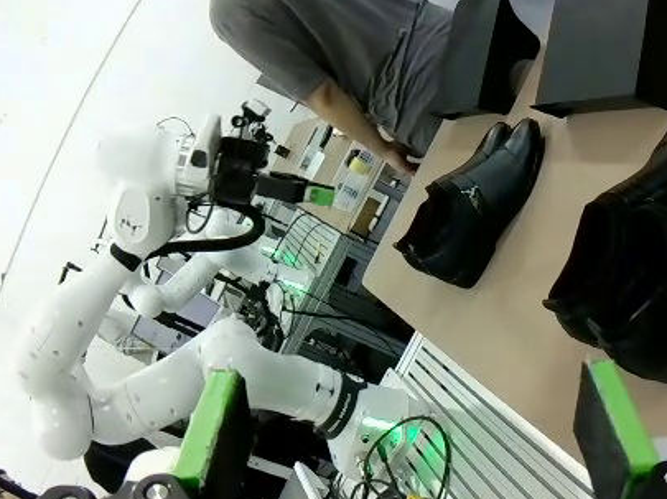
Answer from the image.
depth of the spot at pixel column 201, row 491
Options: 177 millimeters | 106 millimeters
106 millimeters
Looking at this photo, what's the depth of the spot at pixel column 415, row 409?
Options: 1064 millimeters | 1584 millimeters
1064 millimeters
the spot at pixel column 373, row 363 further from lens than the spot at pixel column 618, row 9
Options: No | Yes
Yes
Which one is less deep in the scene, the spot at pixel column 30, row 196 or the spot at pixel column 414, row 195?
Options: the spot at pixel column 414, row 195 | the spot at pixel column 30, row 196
the spot at pixel column 414, row 195
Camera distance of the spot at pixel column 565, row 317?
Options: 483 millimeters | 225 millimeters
483 millimeters
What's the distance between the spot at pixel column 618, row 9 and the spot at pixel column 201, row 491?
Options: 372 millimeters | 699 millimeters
699 millimeters
